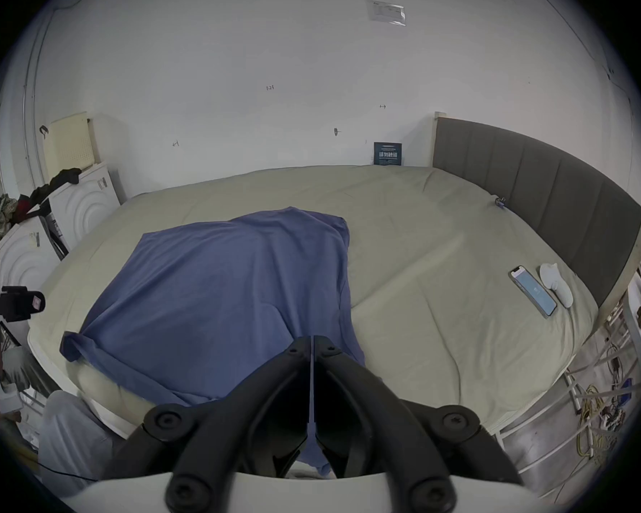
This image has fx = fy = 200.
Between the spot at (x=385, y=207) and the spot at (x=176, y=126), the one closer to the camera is the spot at (x=385, y=207).
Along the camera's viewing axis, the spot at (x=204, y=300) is 31.2 centimetres out.
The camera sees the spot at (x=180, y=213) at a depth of 62.8 centimetres.
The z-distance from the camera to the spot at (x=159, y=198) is 84.3 centimetres.
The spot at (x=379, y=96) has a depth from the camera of 86.5 centimetres.
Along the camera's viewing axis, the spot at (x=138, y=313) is 27.3 centimetres out.
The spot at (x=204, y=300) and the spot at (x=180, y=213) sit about 50.5 centimetres from each other.
